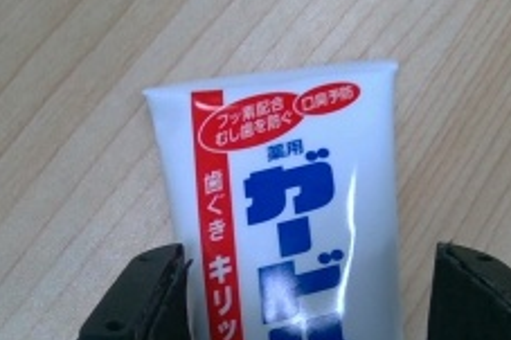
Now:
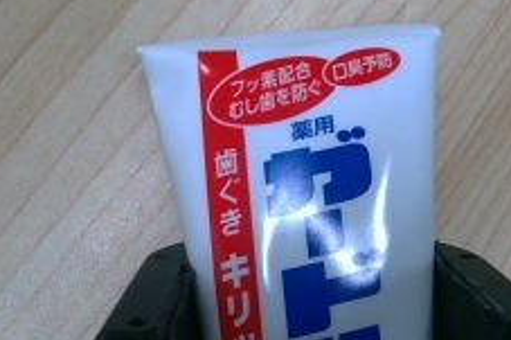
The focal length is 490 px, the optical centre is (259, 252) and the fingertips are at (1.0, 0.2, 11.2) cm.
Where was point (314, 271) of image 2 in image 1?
[285, 268]
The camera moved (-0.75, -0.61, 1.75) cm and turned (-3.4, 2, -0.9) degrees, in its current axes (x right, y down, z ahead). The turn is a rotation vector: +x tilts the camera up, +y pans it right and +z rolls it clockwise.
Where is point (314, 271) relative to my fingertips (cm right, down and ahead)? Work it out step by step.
Match in image 1: (285, 268)
Lens distortion: small
Corrected for the turn = (285, 268) rotated by (3.4, -2, 0.9) degrees = (268, 239)
Disparity in x = 268 - 314 = -46 px
Pixels from centre = 268 - 259 = 9 px
Depth = (focal length × move right - pixels from centre × move ahead) / disparity = (490 × (-0.75) - 9 × 1.75) / (-46) = (-367.5 - 15.75) / (-46) = -383.25 / (-46) = 8.3 cm
Right of the camera = (x - centre x) × depth / focal length = (314 - 259) × 8.3 / 490 = 0.9 cm
Down from the camera = (y - centre y) × depth / focal length = (271 - 252) × 8.3 / 490 = 0.3 cm
Offset = (right, down, depth) - fingertips = (0.9, 0.3, 8.3) - (1.0, 0.2, 11.2) = (-0.1, 0.1, -2.9) cm
Is that point where the fingertips would close? maybe
